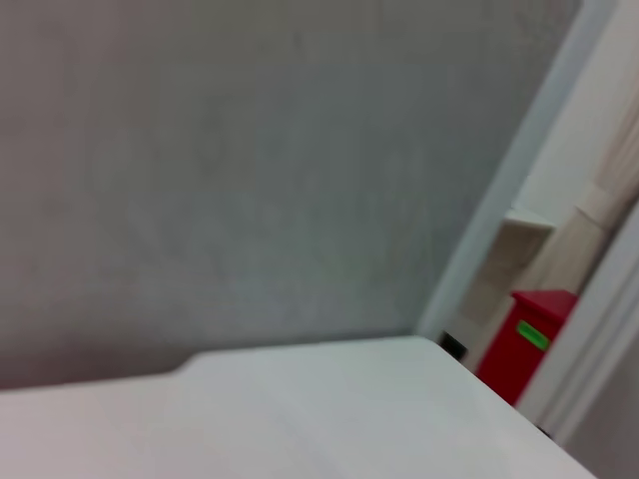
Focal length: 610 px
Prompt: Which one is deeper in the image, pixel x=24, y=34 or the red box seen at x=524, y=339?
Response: My answer is the red box seen at x=524, y=339.

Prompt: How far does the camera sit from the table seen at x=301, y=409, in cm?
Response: It's 54.3 centimetres away.

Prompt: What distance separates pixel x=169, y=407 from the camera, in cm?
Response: The camera is 47.5 centimetres from pixel x=169, y=407.

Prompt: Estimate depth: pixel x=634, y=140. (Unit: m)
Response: It's about 1.476 metres away.

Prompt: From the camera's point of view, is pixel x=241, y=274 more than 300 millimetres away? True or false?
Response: True.

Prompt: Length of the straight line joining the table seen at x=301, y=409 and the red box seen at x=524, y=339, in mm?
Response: Roughly 926 millimetres.

